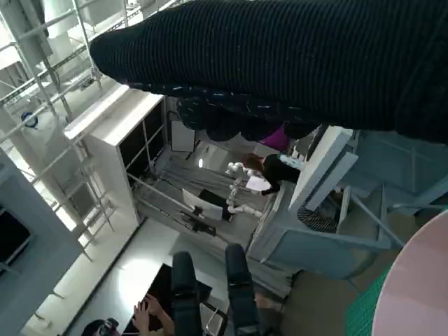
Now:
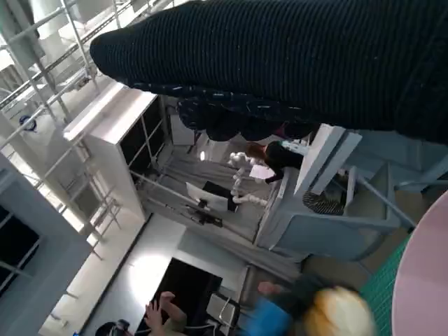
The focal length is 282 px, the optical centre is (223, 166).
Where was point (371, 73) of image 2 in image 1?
on the gripper
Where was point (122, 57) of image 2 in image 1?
on the gripper
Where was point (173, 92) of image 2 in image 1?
on the gripper
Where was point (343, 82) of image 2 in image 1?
on the gripper
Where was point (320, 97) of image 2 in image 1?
on the gripper
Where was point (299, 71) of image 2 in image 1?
on the gripper
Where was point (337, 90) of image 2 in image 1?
on the gripper
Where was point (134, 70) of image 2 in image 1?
on the gripper
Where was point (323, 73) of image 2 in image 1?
on the gripper
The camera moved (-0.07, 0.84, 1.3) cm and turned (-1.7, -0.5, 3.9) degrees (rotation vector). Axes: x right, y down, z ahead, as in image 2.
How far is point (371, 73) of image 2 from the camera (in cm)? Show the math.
Same point in image 1: it moves with the camera, so can't triangulate
Depth by eye ≈ 6.0 cm
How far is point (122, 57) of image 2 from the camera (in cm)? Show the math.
Same point in image 1: it moves with the camera, so can't triangulate
Depth by eye ≈ 8.3 cm
